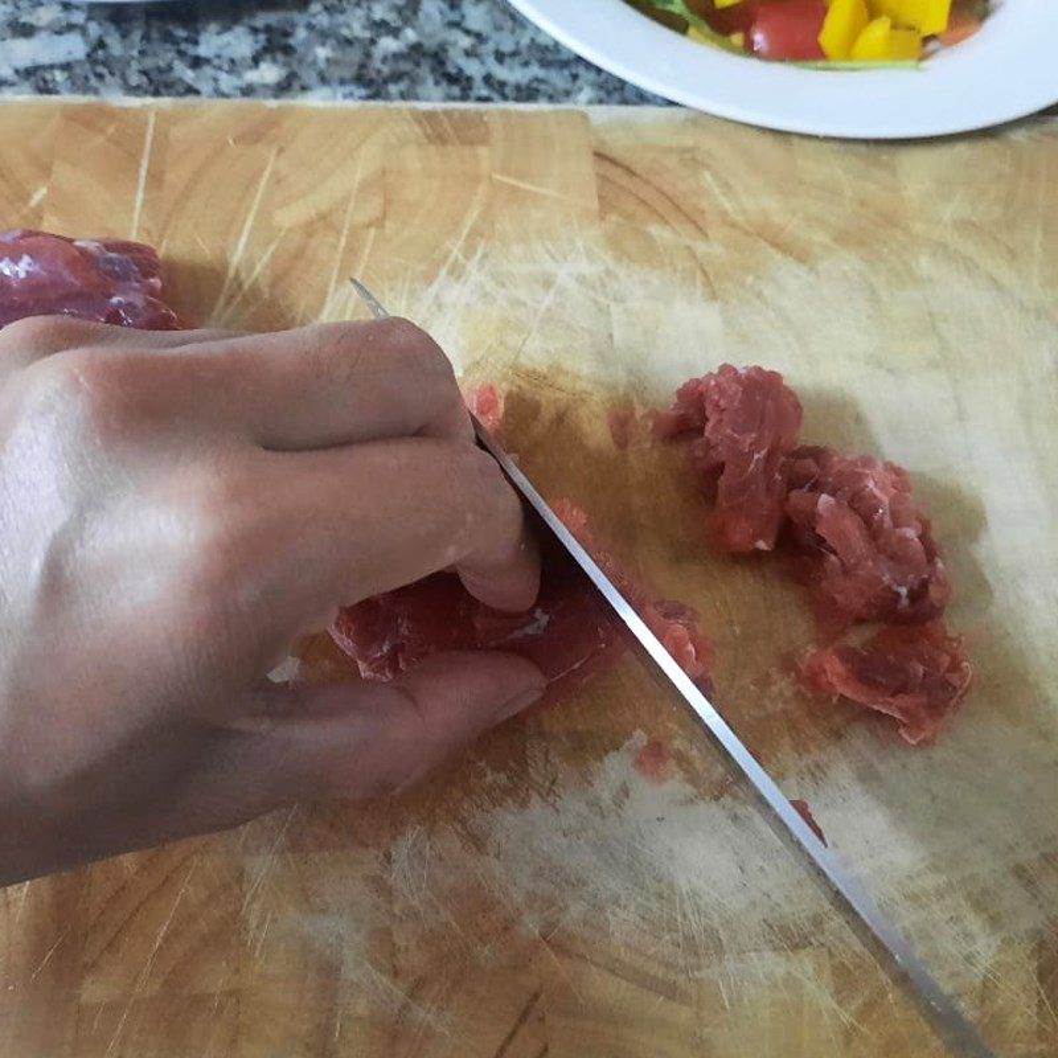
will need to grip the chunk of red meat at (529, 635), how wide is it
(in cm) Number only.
4.2

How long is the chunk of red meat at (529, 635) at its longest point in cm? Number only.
8.0

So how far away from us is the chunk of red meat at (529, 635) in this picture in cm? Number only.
38.8

